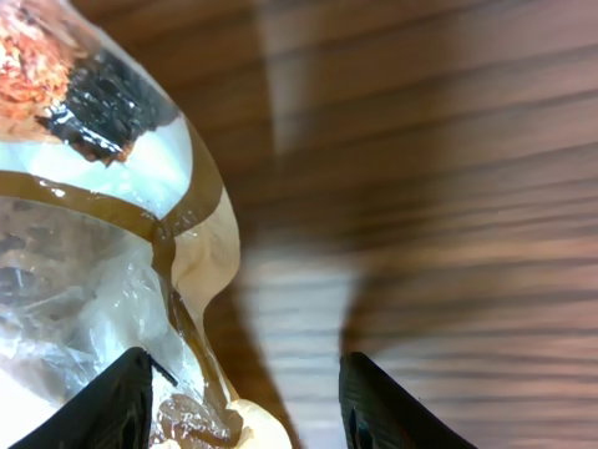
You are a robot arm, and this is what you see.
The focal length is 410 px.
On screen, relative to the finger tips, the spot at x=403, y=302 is higher.
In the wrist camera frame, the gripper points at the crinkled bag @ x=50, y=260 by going up.
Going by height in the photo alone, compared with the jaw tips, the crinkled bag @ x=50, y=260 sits higher.
